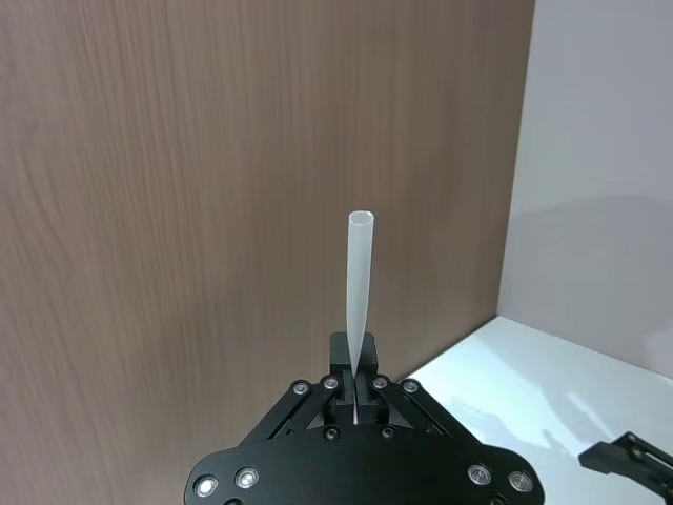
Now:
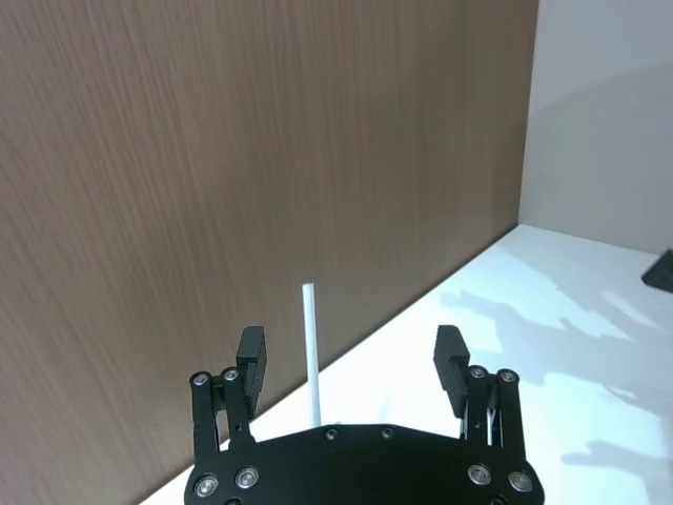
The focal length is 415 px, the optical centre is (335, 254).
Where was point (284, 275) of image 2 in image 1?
[274, 361]
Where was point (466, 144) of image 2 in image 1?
[449, 246]
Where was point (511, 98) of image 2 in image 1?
[493, 206]
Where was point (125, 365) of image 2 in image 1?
[124, 439]
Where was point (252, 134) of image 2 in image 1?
[260, 242]
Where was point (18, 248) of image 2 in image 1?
[54, 337]
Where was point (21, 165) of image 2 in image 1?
[69, 271]
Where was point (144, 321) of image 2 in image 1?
[146, 400]
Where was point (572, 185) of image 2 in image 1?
[546, 286]
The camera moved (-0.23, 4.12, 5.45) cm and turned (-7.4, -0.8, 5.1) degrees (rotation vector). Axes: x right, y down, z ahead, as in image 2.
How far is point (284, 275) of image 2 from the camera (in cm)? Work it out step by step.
Match in image 1: (274, 361)
Lens distortion: small
Corrected for the turn = (274, 361) rotated by (7.4, 0.8, -5.1) degrees = (288, 310)
Parallax in y = 310 - 275 = 35 px
Pixels from centre = 310 - 254 = 56 px
Depth = (focal length · move down - pixels from centre · move ahead) / parallax = (415 · 4.12 - 56 · 5.45) / 35 = (1709.8 - 305.2) / 35 = 1404.6 / 35 = 40.1 cm
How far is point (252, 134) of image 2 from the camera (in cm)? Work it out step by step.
Match in image 1: (260, 242)
Lens distortion: small
Corrected for the turn = (260, 242) rotated by (7.4, 0.8, -5.1) degrees = (262, 195)
Parallax in y = 195 - 134 = 61 px
Pixels from centre = 195 - 254 = -59 px
Depth = (focal length · move down - pixels from centre · move ahead) / parallax = (415 · 4.12 - (-59) · 5.45) / 61 = (1709.8 - (-321.55)) / 61 = 2031.35 / 61 = 33.3 cm
